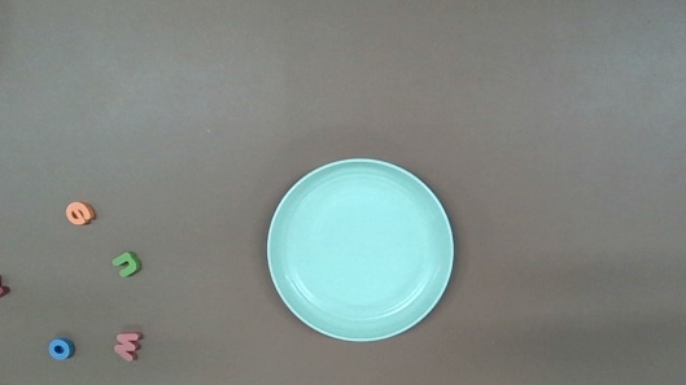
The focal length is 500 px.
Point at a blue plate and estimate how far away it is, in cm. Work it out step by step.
Position in the image: (359, 252)
Endpoints: (267, 250), (453, 250)
Span in pixels = 453 − 267 = 186 px
Real span ≈ 19.8 cm
Depth = focal length × real span / span in pixels = 500 × 19.8 / 186 = 53.2 cm
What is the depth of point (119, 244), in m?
0.57
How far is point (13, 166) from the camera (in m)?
0.55
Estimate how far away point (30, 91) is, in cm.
53.9
